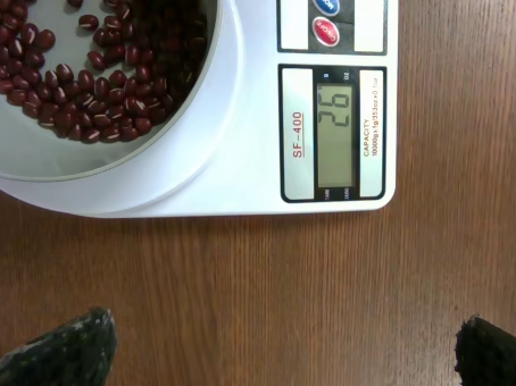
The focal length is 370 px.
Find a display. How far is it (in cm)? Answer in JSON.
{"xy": [335, 166], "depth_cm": 19.2}
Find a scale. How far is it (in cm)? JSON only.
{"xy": [277, 145], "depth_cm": 18.5}
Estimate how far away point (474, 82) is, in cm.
20.9
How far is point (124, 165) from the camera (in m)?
0.16
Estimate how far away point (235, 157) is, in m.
0.18
